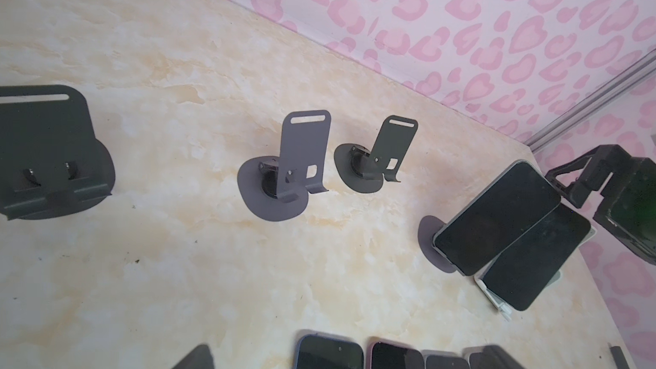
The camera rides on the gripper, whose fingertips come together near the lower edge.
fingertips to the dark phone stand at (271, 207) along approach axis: 9.1 inches
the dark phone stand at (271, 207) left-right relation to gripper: Left
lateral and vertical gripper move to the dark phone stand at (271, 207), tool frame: Left 3.2 inches, down 2.7 inches
